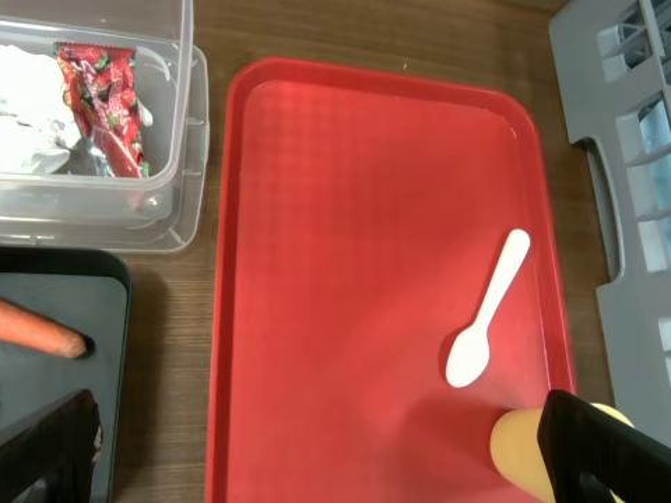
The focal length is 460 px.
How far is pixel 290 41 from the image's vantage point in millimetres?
425

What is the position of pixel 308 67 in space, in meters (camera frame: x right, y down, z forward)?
(-0.025, -0.164, 0.405)

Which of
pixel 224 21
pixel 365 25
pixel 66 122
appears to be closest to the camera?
pixel 66 122

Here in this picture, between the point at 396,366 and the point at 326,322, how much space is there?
67 mm

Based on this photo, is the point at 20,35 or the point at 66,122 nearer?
the point at 66,122

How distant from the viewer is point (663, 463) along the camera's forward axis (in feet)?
0.212

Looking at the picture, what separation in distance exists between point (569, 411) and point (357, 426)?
279 mm

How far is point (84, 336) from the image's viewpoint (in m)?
0.313

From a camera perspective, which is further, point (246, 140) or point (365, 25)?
point (365, 25)

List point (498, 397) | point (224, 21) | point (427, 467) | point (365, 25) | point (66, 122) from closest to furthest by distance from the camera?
point (66, 122), point (427, 467), point (498, 397), point (224, 21), point (365, 25)

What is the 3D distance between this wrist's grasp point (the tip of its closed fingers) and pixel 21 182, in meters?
0.233

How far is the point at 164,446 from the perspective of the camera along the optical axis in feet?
1.010

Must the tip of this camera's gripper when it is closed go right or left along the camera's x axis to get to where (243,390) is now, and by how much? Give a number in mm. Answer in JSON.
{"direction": "left", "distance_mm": 64}

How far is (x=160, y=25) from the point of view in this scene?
1.209 feet

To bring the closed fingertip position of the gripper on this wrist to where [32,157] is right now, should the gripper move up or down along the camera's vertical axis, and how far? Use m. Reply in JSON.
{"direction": "up", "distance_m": 0.096}

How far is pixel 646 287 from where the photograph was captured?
0.390 meters

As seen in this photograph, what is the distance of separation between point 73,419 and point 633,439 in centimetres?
9.7

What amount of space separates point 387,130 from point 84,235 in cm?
27.0

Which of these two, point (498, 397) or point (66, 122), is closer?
point (66, 122)

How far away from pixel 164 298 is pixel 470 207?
0.277m

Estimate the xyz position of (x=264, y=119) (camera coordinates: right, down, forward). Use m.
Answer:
(-0.062, -0.115, 0.393)

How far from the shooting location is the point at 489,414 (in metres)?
0.373

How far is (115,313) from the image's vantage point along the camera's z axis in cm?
32.3

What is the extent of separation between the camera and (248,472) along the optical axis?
316mm

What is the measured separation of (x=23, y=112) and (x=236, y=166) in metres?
0.157

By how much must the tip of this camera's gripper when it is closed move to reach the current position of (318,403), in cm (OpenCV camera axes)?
(-1.0, 8.0, 24.6)

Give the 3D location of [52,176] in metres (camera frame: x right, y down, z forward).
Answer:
(-0.154, -0.041, 0.240)
